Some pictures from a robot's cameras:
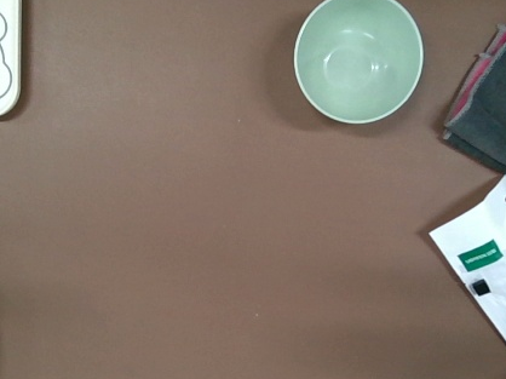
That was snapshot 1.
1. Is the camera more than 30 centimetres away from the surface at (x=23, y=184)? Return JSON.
{"result": true}
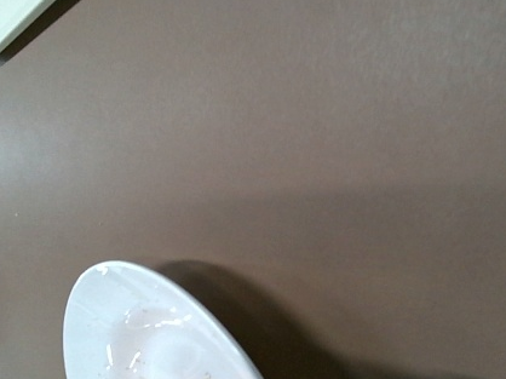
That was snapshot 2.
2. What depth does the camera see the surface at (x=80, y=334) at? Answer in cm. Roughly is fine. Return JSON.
{"result_cm": 29}
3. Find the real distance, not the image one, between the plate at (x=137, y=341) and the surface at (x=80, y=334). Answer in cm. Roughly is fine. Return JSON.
{"result_cm": 4}
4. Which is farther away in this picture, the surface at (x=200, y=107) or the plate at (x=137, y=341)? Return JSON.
{"result": "plate at (x=137, y=341)"}
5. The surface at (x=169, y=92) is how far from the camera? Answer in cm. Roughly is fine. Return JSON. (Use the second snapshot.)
{"result_cm": 24}
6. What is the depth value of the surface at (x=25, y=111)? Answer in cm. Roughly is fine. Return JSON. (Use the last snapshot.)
{"result_cm": 37}
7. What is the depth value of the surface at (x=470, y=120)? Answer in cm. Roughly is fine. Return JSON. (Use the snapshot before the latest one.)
{"result_cm": 48}
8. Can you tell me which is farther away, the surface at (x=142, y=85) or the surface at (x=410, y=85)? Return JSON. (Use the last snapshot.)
{"result": "surface at (x=142, y=85)"}
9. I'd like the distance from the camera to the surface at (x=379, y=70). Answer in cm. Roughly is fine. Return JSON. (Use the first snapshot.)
{"result_cm": 49}
